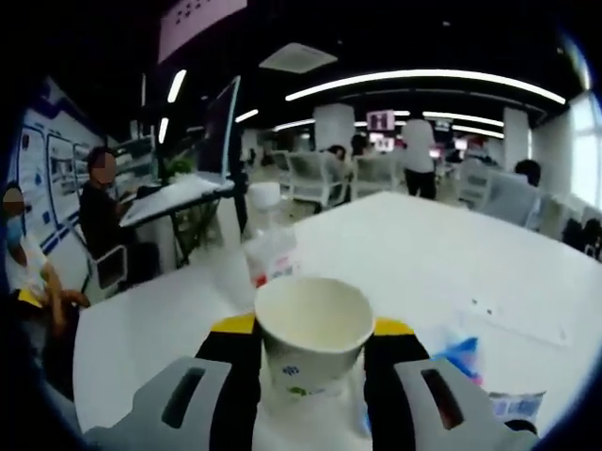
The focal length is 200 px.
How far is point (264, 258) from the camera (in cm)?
19.0
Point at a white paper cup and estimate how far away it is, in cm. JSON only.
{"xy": [316, 319], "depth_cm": 8.5}
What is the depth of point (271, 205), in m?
0.187
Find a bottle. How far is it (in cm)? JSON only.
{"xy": [270, 248], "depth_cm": 18.9}
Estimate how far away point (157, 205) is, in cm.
32.9
